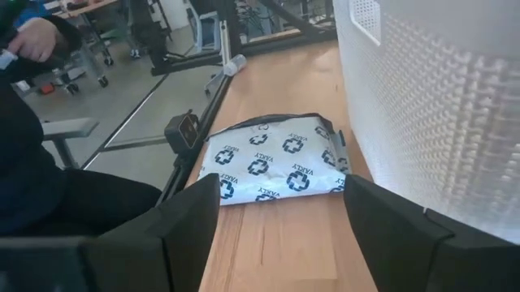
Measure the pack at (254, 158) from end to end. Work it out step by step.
True size: about 18.7 cm
Edges: (201, 165), (344, 148)
Apparent size = sqrt((344 - 201)^2 + (165 - 148)^2) = 144 px
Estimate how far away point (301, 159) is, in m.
0.288
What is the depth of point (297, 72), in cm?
59.3
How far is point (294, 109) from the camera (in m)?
0.462
